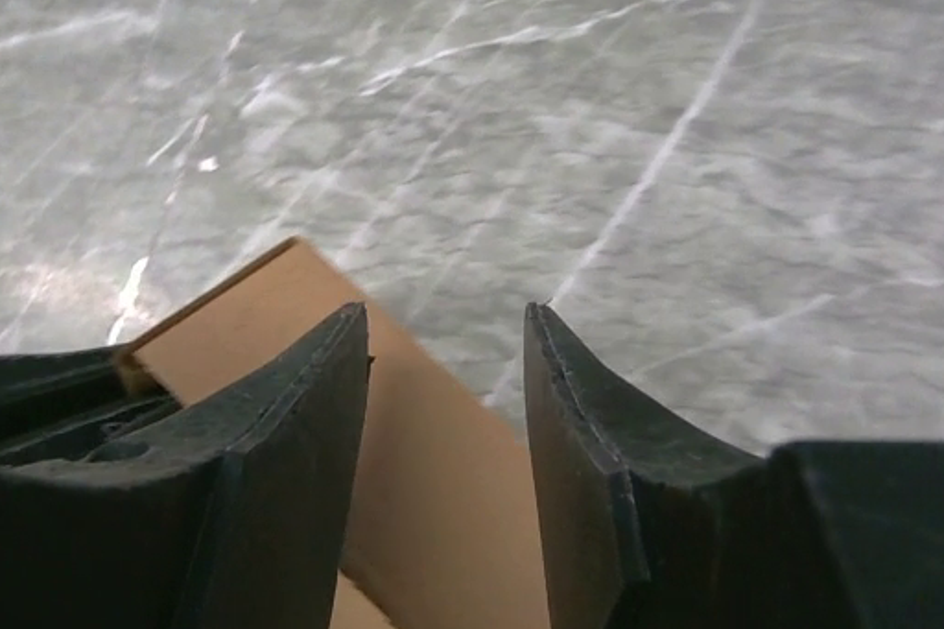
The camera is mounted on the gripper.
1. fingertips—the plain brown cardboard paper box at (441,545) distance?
0.045 meters.
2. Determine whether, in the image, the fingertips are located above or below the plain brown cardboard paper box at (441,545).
Above.
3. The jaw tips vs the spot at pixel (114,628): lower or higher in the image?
Higher.
